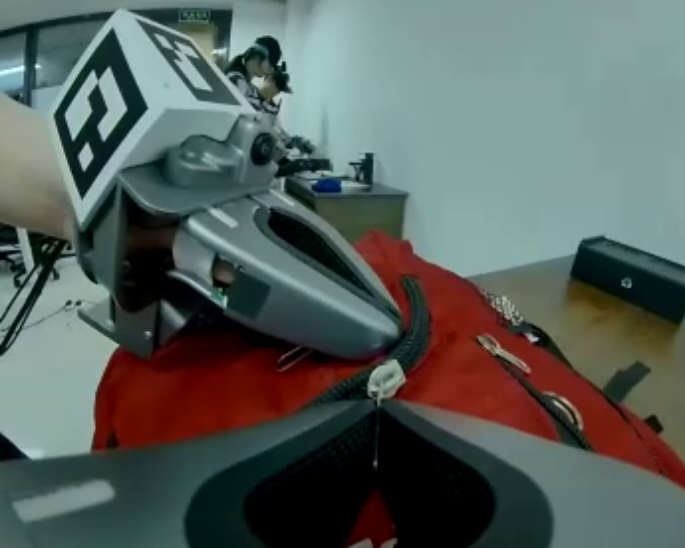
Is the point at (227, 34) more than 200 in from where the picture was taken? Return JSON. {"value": false}
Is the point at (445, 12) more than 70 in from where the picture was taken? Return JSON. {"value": false}
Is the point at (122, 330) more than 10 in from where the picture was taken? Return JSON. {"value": false}
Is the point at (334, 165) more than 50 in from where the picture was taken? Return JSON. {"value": true}
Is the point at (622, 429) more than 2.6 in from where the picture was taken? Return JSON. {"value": true}
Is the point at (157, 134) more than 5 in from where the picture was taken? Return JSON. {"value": false}
